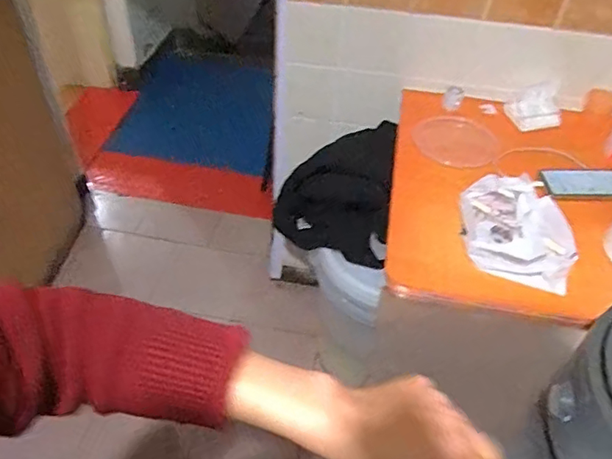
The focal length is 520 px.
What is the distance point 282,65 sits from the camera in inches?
53.17

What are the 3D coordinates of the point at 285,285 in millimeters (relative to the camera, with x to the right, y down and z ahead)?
(-72, 196, 1840)

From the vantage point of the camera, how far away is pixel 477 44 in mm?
1173

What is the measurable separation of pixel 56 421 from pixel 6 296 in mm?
1349

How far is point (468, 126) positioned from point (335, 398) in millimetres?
937

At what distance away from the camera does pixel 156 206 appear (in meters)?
2.070

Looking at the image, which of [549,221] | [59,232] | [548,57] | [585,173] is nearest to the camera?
[549,221]

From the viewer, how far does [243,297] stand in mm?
1902

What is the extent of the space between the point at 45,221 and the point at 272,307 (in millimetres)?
811

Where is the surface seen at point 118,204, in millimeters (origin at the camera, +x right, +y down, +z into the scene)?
(-766, -103, 2106)

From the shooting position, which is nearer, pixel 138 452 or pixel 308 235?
pixel 308 235

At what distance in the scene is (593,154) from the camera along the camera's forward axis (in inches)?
45.21

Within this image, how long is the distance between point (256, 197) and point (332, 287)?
1071mm

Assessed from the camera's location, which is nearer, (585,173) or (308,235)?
(585,173)

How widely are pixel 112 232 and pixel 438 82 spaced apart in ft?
4.628

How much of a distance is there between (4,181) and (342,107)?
919mm

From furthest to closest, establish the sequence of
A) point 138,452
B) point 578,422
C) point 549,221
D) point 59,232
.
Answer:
point 59,232, point 138,452, point 549,221, point 578,422

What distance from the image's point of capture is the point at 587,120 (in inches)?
47.30

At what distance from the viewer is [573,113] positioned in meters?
1.207

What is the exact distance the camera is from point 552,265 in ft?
2.832

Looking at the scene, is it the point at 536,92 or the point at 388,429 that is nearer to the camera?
the point at 388,429

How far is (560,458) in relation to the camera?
63.0cm

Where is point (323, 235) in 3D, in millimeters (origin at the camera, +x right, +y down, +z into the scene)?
(43, 16, 1306)
